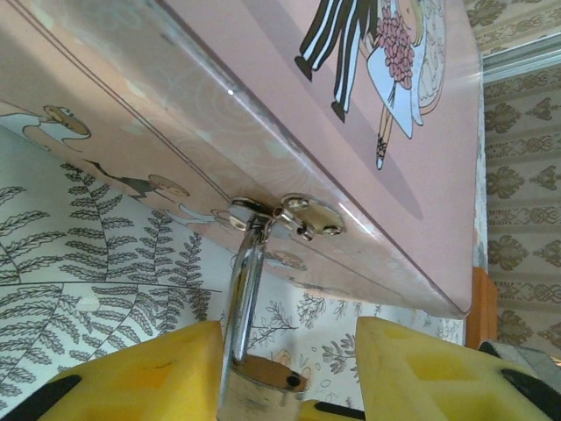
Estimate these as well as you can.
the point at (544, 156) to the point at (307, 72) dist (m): 0.758
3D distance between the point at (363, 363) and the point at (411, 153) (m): 0.071
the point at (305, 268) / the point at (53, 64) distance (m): 0.114
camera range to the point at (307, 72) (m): 0.075
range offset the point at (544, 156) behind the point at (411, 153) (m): 0.528
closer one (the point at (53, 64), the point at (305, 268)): point at (53, 64)
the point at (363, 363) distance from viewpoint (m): 0.085
